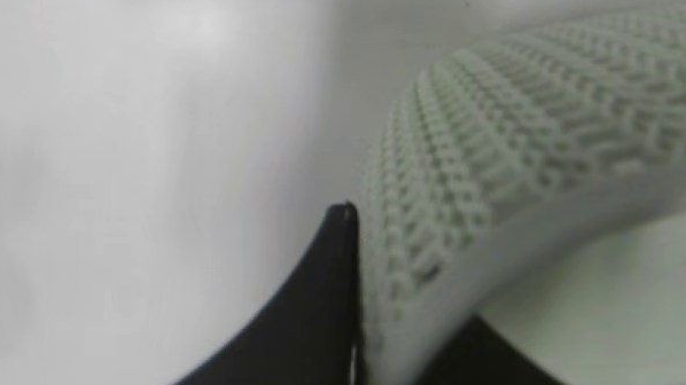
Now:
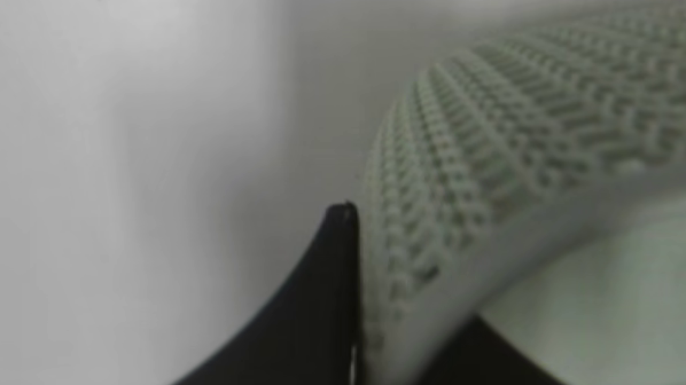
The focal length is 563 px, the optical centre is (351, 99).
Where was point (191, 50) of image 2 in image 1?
[276, 185]
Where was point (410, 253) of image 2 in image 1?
on the gripper
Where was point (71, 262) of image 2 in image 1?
[145, 334]
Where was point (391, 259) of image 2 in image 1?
on the gripper
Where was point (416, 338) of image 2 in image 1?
on the gripper
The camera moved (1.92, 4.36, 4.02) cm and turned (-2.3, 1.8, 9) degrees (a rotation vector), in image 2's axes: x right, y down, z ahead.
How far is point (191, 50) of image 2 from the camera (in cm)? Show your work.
In image 1: (276, 185)
Lens distortion: small
Corrected for the turn = (276, 185) rotated by (2.3, -1.8, -9) degrees = (271, 174)
Shift in y = 174 - 50 = 124 px
Pixels from centre = 174 - 99 = 75 px
Depth = (focal length * move down - pixels from centre * move ahead) / shift = (563 * 4.36 - 75 * 4.02) / 124 = (2454.68 - 301.5) / 124 = 2153.18 / 124 = 17.4 cm
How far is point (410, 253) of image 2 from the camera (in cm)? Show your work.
In image 1: it moves with the camera, so can't triangulate
Depth by eye ≈ 9.3 cm
